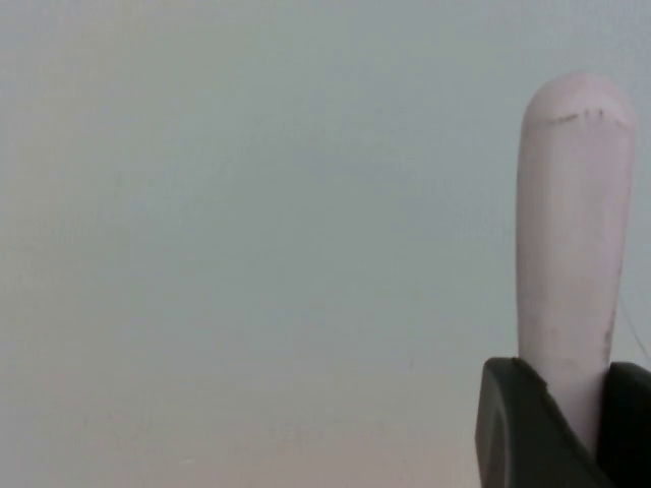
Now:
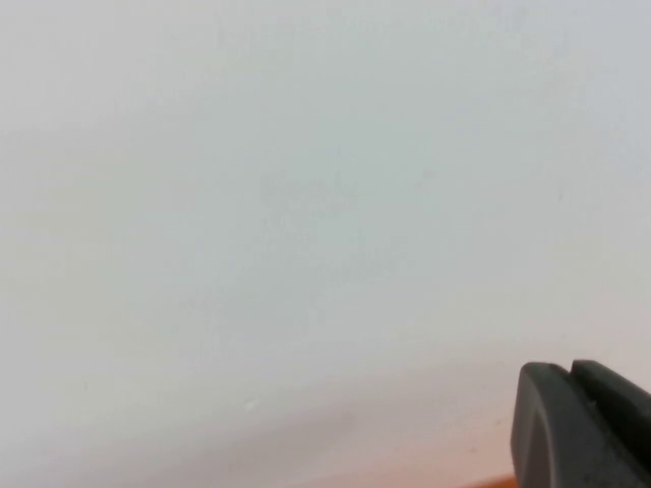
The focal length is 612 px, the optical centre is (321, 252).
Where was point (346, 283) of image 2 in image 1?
[264, 388]
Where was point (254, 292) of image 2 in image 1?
[203, 382]
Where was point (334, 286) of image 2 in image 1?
[255, 389]
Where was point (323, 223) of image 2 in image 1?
[259, 344]
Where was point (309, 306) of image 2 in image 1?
[236, 400]
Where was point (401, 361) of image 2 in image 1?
[288, 455]
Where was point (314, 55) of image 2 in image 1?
[277, 242]
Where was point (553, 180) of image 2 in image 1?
[406, 348]
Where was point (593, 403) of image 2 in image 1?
on the gripper
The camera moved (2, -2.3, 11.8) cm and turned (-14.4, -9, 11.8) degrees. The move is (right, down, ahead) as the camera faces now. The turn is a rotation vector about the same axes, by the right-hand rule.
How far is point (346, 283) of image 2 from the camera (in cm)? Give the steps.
Same point in image 1: (264, 388)
Lens distortion: small
With the camera's turn undone = (264, 388) rotated by (14.4, 9, -11.8) degrees = (373, 231)
Shift in y = 231 - 283 = -52 px
Pixels from centre = 231 - 252 = -21 px
Depth = (focal length × move down - pixels from centre × move ahead) / shift = (612 × (-2.3) - (-21) × 11.8) / (-52) = (-1407.6 - (-247.8)) / (-52) = -1159.8 / (-52) = 22.3 cm
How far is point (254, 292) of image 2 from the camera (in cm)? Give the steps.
Same point in image 1: (203, 382)
Lens distortion: small
With the camera's turn undone = (203, 382) rotated by (14.4, 9, -11.8) degrees = (314, 237)
Shift in x = 314 - 254 = 60 px
Pixels from centre = 314 - 321 = -7 px
Depth = (focal length × move right - pixels from centre × move ahead) / shift = (612 × 2 - (-7) × 11.8) / 60 = (1224 - (-82.6)) / 60 = 1306.6 / 60 = 21.8 cm
